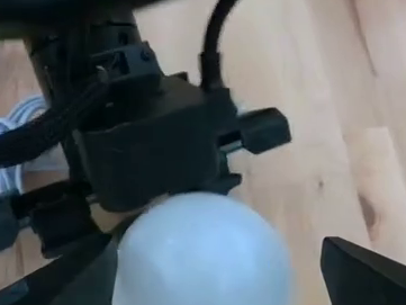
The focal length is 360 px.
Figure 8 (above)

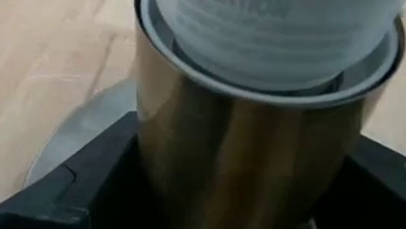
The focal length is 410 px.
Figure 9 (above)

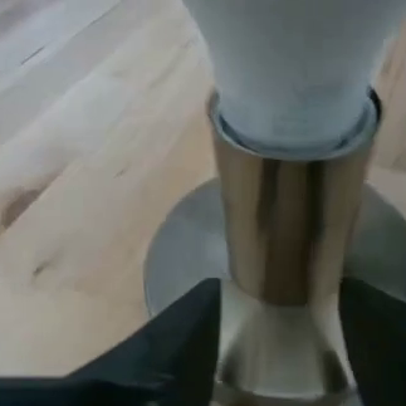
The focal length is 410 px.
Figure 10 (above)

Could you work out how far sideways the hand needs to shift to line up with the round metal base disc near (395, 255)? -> Right: 1.7 inches
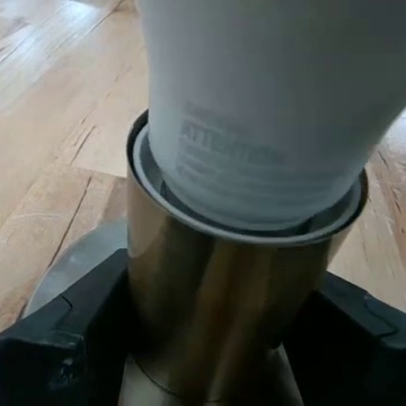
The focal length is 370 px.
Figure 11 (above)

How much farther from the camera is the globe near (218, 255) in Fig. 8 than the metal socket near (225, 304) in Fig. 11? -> 1.9 inches
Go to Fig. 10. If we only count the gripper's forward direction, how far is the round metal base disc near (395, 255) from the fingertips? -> About 1.6 inches
